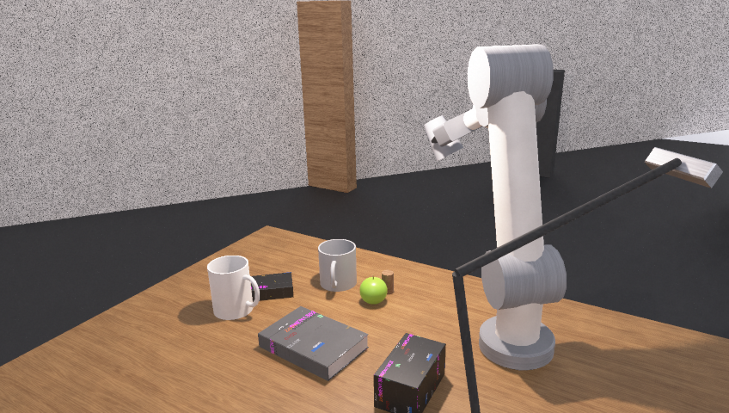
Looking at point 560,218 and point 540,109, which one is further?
point 540,109

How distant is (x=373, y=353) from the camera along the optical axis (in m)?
1.048

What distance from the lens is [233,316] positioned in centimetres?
116.6

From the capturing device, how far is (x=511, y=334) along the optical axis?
1.000m

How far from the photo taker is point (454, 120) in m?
1.248

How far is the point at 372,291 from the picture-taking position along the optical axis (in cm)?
118.3

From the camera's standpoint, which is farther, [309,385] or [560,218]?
[309,385]

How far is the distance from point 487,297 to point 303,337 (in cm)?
35.7

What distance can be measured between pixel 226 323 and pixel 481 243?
198.3 cm

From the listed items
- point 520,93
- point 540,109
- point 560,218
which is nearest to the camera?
point 560,218

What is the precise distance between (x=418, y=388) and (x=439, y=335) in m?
0.253

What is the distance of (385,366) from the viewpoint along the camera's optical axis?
2.968 ft

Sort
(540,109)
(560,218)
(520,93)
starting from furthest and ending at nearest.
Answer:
(540,109), (520,93), (560,218)

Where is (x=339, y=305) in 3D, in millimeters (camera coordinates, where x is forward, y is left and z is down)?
(1210, 56, 220)

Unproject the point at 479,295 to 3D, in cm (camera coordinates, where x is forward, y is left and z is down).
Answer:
(123.7, -26.0, 20.2)

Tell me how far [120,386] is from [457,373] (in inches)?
23.79

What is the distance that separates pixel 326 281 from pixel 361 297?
0.106m

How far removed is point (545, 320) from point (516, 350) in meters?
0.183

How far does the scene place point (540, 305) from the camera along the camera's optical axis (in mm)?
984

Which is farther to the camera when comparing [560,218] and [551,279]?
[551,279]

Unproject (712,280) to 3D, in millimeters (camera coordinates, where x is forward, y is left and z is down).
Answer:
(2485, -1584, 339)

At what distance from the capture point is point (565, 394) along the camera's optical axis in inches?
36.60

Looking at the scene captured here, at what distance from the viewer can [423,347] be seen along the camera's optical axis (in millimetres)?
953
